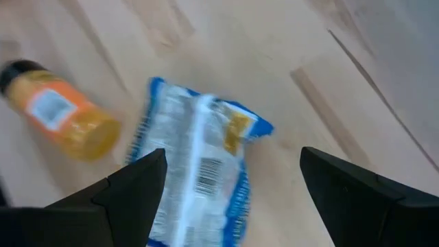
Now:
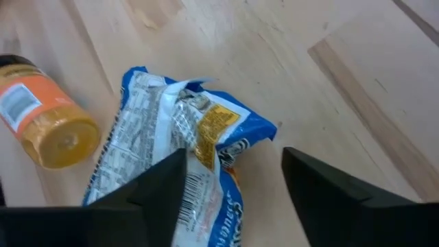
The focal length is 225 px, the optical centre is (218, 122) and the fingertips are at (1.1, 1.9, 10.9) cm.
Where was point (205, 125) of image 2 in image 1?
[232, 126]
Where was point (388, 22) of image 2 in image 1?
[340, 62]
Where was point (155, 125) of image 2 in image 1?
[194, 126]
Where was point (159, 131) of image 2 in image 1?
[195, 130]
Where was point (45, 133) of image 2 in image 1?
[85, 133]
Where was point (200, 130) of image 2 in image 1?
[229, 129]
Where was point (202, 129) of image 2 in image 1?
[230, 128]
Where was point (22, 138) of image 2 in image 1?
[63, 136]
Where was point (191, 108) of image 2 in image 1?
[219, 114]
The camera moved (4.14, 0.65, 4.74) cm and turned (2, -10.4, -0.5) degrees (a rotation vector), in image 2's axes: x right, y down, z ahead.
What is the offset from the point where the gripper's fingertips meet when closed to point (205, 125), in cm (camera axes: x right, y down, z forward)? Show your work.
Same point in image 1: (232, 126)
Lens distortion: small
With the camera's turn undone = (232, 126) rotated by (-2, 10.4, 0.5) degrees = (274, 134)
Disparity in x = 274 - 205 = 69 px
Pixels from centre = 274 - 218 = 56 px
Depth = (focal length * move right - pixels from centre * move ahead) / disparity = (225 * 4.14 - 56 * 4.74) / 69 = (931.5 - 265.44) / 69 = 666.06 / 69 = 9.7 cm
Right of the camera = (x - centre x) * depth / focal length = (205 - 218) * 9.7 / 225 = -0.6 cm
Down from the camera = (y - centre y) * depth / focal length = (125 - 122) * 9.7 / 225 = 0.1 cm
Offset = (right, down, depth) - fingertips = (-0.6, 0.1, 9.7) - (1.1, 1.9, 10.9) = (-1.7, -1.8, -1.2) cm
If I closed now, would that point be between the fingertips? no
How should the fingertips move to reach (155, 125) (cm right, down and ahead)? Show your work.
Same point in image 1: (194, 126)
Lens distortion: small
With the camera's turn undone = (194, 126) rotated by (-2, 10.4, 0.5) degrees = (235, 134)
Disparity in x = 235 - 155 = 80 px
Pixels from centre = 235 - 218 = 17 px
Depth = (focal length * move right - pixels from centre * move ahead) / disparity = (225 * 4.14 - 17 * 4.74) / 80 = (931.5 - 80.58) / 80 = 850.92 / 80 = 10.6 cm
Right of the camera = (x - centre x) * depth / focal length = (155 - 218) * 10.6 / 225 = -3.0 cm
Down from the camera = (y - centre y) * depth / focal length = (125 - 122) * 10.6 / 225 = 0.1 cm
Offset = (right, down, depth) - fingertips = (-3.0, 0.1, 10.6) - (1.1, 1.9, 10.9) = (-4.1, -1.8, -0.3) cm
If I closed now, would that point be between the fingertips? maybe
